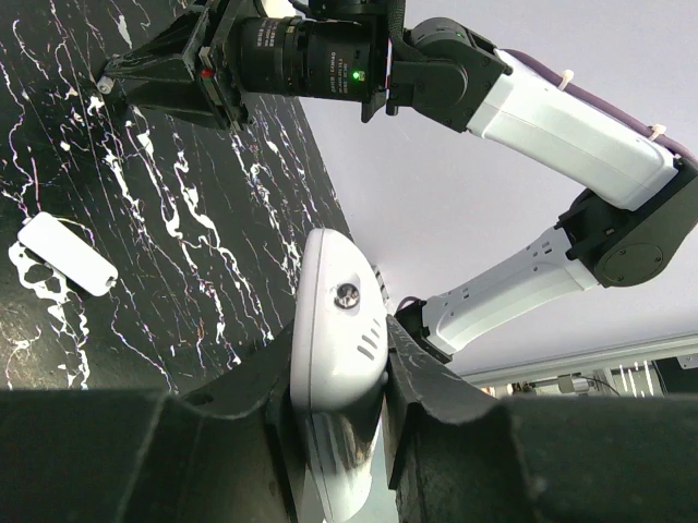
Input: Depth-wise, how much farther is pixel (458, 157) than pixel (271, 336) (m)? Just the number.
Output: 0.305
Input: Depth-wise, how much farther is pixel (139, 80) than the remote located at (336, 305) (m)? Just the number.
Output: 0.238
Input: Depth-wise, how much farther is pixel (339, 89) than pixel (320, 319) (m)? Just the number.
Output: 0.242
Input: Depth-wise, how much farther is pixel (576, 352) than pixel (371, 364) (m)? Just the number.
Output: 0.758
